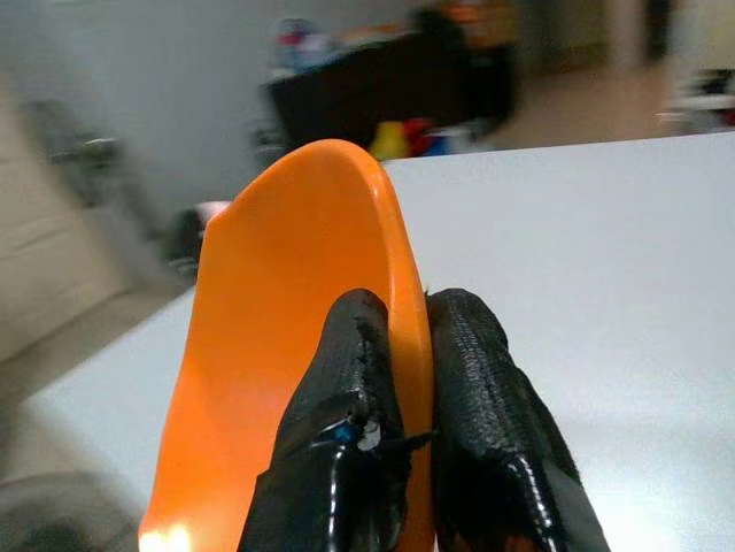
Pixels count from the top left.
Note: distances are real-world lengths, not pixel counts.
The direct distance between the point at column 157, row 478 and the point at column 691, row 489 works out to 9.6 inches.
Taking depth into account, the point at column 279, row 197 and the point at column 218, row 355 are 3.4 inches apart.
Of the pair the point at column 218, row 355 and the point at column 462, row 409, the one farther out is the point at column 218, row 355.
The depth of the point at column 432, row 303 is 3.3 inches.
